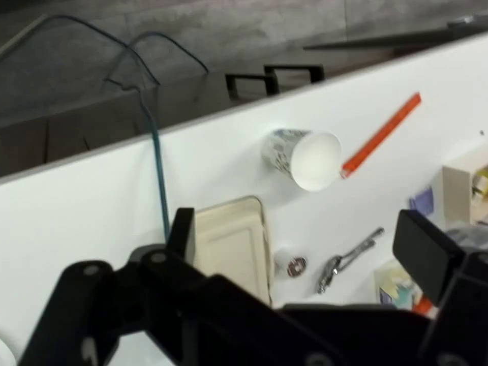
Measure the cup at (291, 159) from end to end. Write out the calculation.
True span ≈ 11.7 cm
Endpoints: (263, 157), (340, 163)
Apparent span = √((340 - 263)² + (163 - 157)²) = 77 px
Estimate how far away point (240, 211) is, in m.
0.556
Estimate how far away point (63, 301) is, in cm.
9.4
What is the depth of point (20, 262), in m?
0.501
